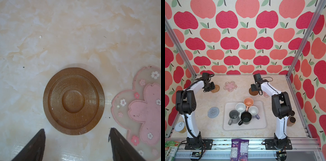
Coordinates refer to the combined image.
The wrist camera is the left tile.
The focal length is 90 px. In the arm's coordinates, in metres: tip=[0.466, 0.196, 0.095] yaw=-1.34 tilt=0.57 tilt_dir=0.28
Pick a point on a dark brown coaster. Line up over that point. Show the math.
Dark brown coaster: pixel (73, 100)
Going straight down, the gripper lands at: (78, 117)
Error right in the picture ≈ -0.009 m
Error up in the picture ≈ 0.027 m
Picture right, in the arm's axes = (cos(yaw), sin(yaw)) = (cos(-1.34), sin(-1.34)) = (0.229, -0.973)
Picture up, in the arm's axes = (-sin(yaw), cos(yaw)) = (0.973, 0.229)
Move = error right × picture right + error up × picture up = -0.009 × (0.229, -0.973) + 0.027 × (0.973, 0.229) = (0.024, 0.015) m
Goal = tip + move = (0.466, 0.196) + (0.024, 0.015) = (0.490, 0.211) m
Length of the move = √(0.024² + 0.015²) = 0.028 m
Lined up before the move (within 0.02 m)? 0.028 ≥ 0.02, so no
